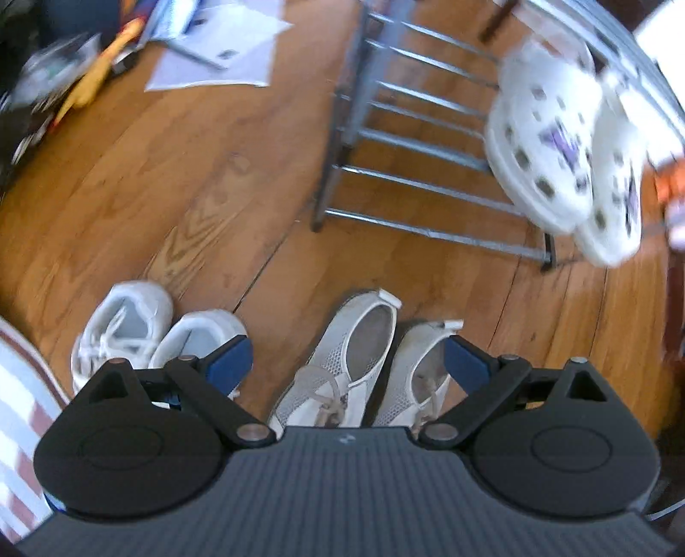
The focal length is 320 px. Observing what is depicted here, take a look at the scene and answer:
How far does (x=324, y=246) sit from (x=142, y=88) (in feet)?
1.524

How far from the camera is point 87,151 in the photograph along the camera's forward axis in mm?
380

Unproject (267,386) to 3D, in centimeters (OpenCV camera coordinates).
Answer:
(-10.0, 14.1, 37.0)

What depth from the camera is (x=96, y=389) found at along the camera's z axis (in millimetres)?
67

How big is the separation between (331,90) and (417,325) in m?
0.418

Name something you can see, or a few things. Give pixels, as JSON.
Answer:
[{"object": "striped rug", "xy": [22, 420]}, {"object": "metal shoe rack", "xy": [421, 148]}]

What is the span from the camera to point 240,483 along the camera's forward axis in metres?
0.045

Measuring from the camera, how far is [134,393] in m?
0.068

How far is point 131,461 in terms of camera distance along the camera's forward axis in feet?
0.142

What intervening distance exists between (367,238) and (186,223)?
25.3 centimetres

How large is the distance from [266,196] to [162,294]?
0.195 metres

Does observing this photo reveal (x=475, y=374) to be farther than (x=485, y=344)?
No

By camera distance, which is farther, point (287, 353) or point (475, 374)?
point (287, 353)

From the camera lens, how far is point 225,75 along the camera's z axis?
462mm

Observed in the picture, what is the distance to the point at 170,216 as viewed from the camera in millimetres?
393

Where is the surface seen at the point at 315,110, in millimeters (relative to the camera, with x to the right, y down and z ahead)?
(-54, -270, 480)

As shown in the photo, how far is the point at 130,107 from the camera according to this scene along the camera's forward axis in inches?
16.27

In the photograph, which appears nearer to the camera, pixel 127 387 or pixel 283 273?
pixel 127 387
